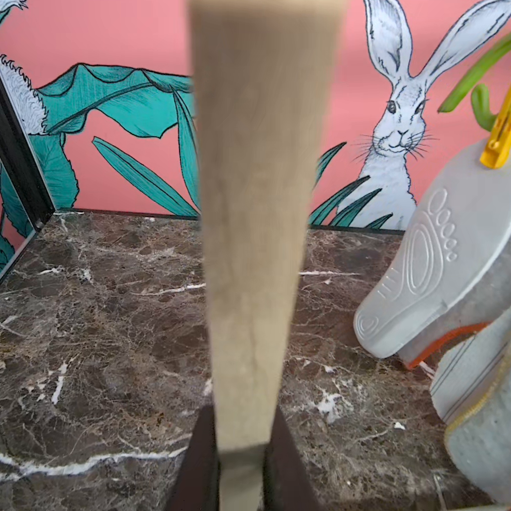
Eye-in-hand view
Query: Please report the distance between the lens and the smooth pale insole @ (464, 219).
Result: Somewhere near 22.2 centimeters.
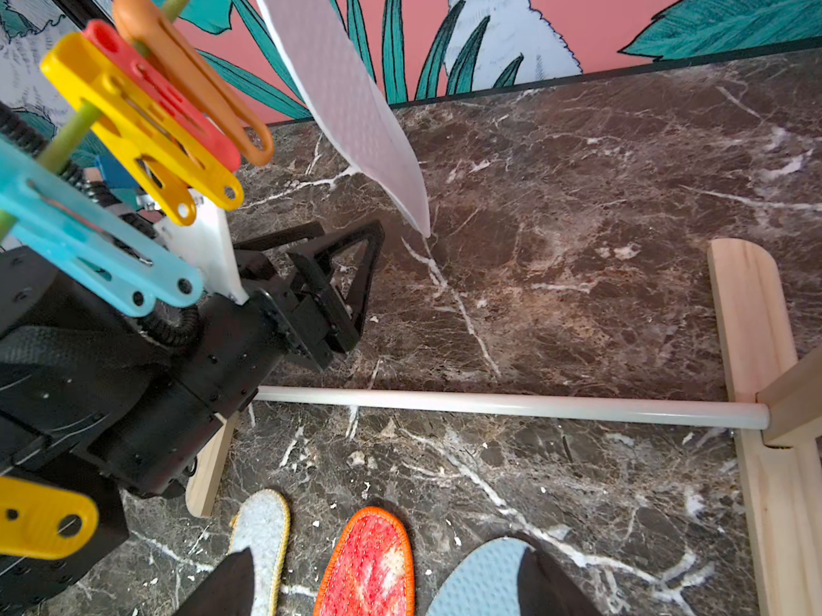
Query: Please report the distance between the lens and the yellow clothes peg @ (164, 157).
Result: Somewhere near 12.1 centimeters.
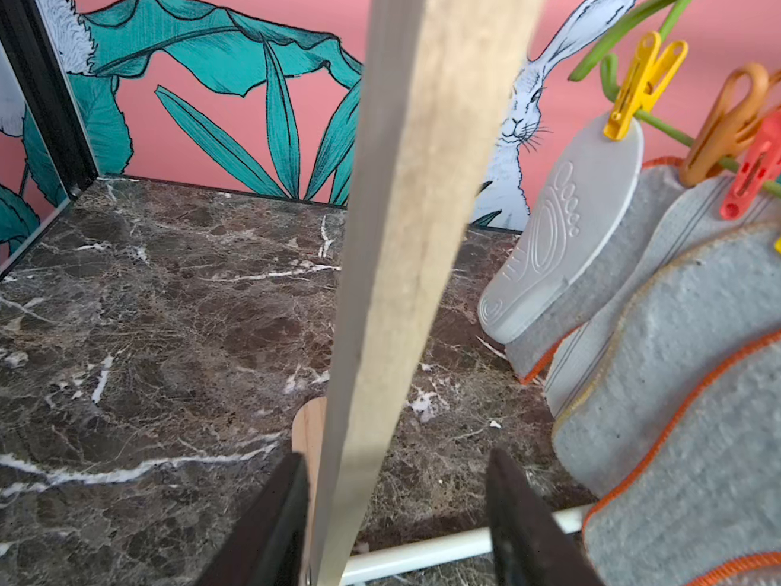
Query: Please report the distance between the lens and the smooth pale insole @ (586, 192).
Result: Somewhere near 23.7 centimeters.
